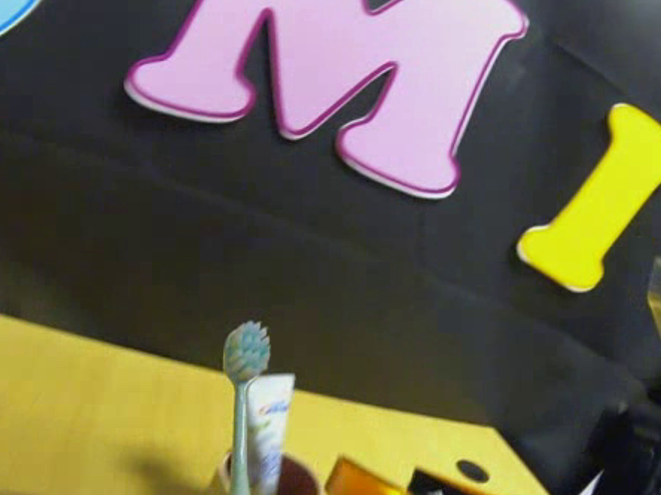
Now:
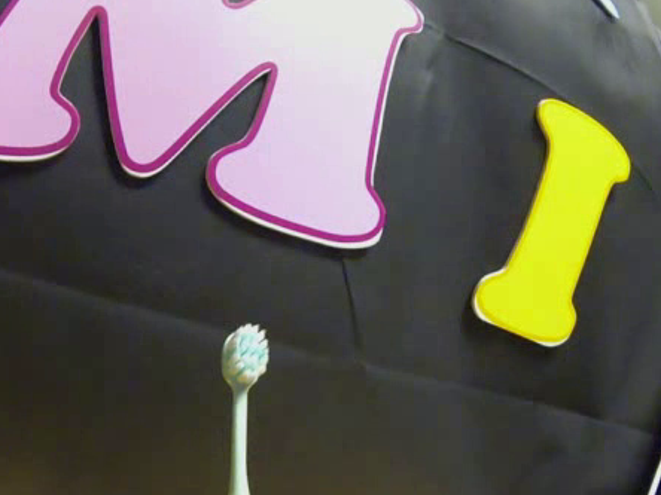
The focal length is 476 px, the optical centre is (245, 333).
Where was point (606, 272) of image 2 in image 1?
[638, 246]
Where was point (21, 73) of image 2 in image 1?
[212, 58]
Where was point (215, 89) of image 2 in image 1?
[351, 80]
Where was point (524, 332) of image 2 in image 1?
[556, 275]
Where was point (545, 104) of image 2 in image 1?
[618, 108]
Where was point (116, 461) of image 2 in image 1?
[246, 316]
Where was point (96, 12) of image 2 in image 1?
[266, 12]
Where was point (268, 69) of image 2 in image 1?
[392, 66]
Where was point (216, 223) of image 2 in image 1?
[339, 172]
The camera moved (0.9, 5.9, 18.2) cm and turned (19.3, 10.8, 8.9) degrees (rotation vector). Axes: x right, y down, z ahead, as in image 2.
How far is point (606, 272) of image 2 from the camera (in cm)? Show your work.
Match in image 1: (638, 246)
Lens distortion: too large to triangulate
Estimated depth: about 47.8 cm
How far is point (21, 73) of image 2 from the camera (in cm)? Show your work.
Match in image 1: (212, 58)
Lens distortion: too large to triangulate
Estimated depth: about 25.2 cm
